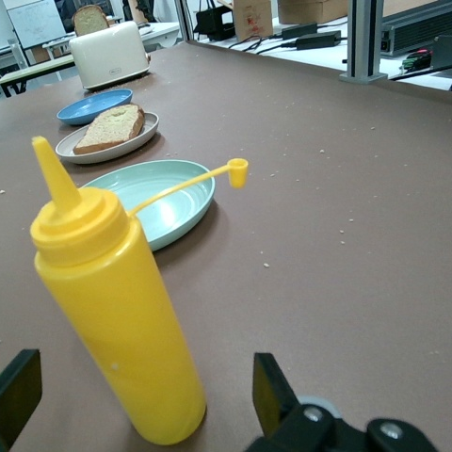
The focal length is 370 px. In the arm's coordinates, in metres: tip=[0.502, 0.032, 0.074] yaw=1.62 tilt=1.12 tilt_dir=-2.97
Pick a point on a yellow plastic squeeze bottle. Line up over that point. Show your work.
Yellow plastic squeeze bottle: at (93, 261)
Where the gripper would land: (150, 360)
Gap right in the picture ≈ -0.006 m
Gap up in the picture ≈ 0.004 m
Picture right, in the arm's axes = (cos(yaw), sin(yaw)) = (cos(1.62), sin(1.62)) = (-0.049, 0.999)
Picture up, in the arm's axes = (-sin(yaw), cos(yaw)) = (-0.999, -0.049)
Move = gap right * picture right + gap up * picture up = -0.006 * (-0.049, 0.999) + 0.004 * (-0.999, -0.049) = (-0.004, -0.006) m
New position = tip + move = (0.502, 0.032) + (-0.004, -0.006) = (0.498, 0.026) m
Distance to move = sqrt((-0.004)^2 + (-0.006)^2) = 0.007 m
Lined up before the move (within 0.02 m)? 0.007 < 0.02, so yes
